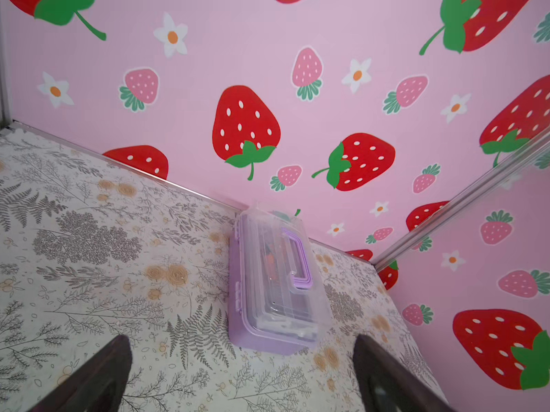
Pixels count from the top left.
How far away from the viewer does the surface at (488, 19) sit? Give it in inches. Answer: 21.2 inches.
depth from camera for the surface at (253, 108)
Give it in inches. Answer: 21.4 inches.
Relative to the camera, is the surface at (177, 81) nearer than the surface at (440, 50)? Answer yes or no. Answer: Yes.
